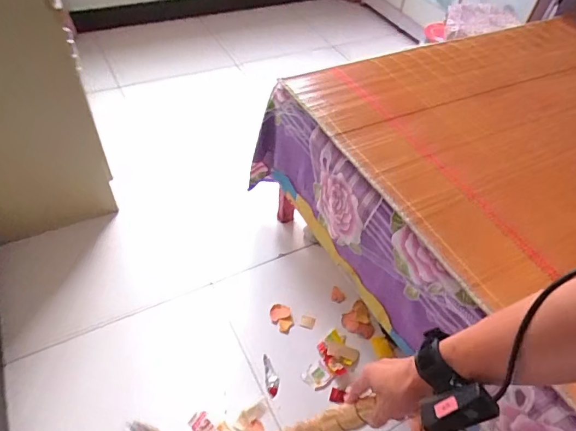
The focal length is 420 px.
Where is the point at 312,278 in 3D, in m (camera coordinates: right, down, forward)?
(0.080, 0.209, 1.377)

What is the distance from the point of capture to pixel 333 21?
245.9cm

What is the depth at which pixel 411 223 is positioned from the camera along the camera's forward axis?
826 mm

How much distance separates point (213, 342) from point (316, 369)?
0.301 metres

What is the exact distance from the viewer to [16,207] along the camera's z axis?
4.214 feet

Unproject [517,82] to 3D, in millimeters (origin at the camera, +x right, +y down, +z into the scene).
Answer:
(693, -402, 1260)

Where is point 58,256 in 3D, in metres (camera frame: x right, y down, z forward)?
(-0.785, 0.141, 1.428)

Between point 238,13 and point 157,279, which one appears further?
point 238,13

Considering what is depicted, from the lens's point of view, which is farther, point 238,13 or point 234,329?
point 238,13

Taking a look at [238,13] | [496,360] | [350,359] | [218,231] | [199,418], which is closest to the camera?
[496,360]

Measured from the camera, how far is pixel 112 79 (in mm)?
2053

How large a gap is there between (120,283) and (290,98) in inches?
38.36

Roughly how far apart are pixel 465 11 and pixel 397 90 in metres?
0.946

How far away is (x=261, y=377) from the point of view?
1152mm

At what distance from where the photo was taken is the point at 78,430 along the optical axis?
41.55 inches

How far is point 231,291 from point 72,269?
24.04 inches

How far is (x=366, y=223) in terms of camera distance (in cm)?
93.3

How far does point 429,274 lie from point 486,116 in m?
0.575

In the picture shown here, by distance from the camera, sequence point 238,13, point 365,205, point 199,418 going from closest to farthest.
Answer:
point 365,205, point 199,418, point 238,13

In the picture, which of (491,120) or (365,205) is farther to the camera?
(491,120)

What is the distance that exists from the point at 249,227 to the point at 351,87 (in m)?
0.675

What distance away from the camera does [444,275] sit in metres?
0.780

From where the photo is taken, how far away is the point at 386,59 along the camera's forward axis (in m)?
1.205
